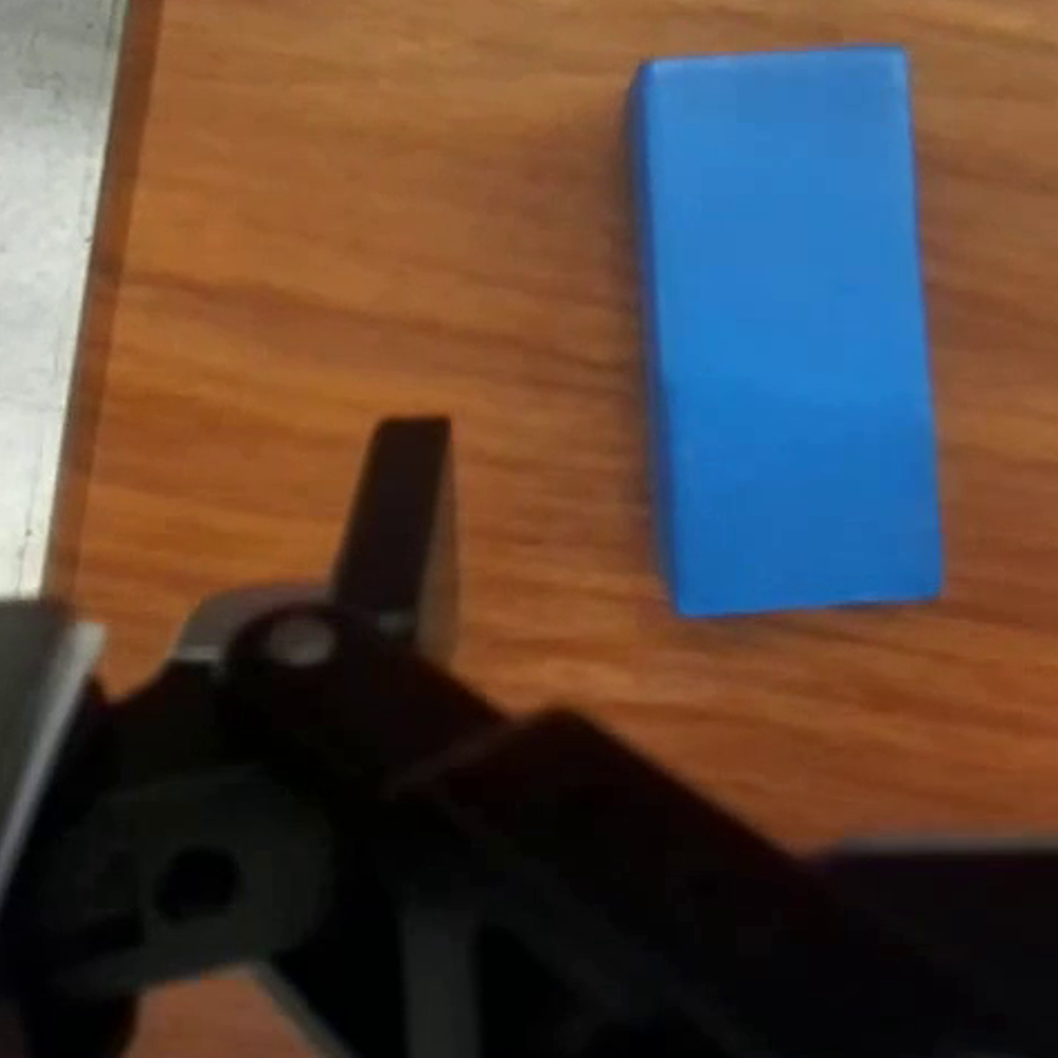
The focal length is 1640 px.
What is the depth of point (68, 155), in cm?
99.3
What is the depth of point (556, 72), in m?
0.209
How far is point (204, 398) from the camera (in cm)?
20.9
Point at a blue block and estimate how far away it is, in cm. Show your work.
Pixel: (773, 157)
Edges: (765, 54), (803, 606)
Apparent span = √((803 - 765)² + (606 - 54)²) = 553 px
Physical span ≈ 6.0 cm
Distance = focal length × physical span / apparent span = 1640 × 6.0 / 553 = 17.8 cm
